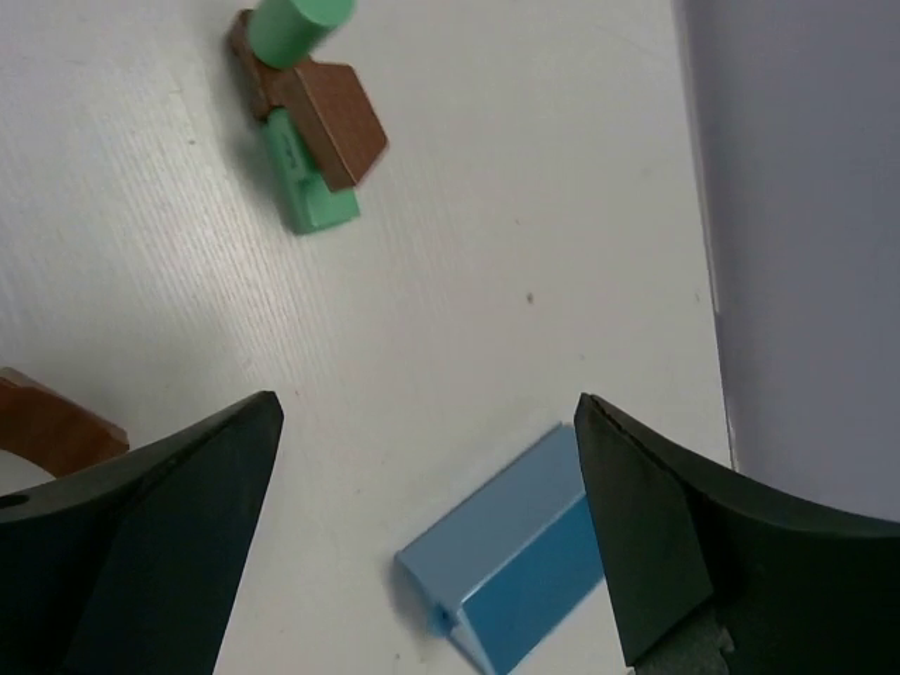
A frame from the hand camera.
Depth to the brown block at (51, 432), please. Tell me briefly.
It's roughly 24cm from the lens.
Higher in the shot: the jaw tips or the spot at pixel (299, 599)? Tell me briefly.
In the shot, the jaw tips appear higher than the spot at pixel (299, 599).
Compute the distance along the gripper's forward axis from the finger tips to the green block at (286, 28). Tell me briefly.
I'd say 16cm.
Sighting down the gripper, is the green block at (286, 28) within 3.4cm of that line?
No.
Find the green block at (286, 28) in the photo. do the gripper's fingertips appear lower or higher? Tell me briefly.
In the photo, the gripper's fingertips appear lower than the green block at (286, 28).
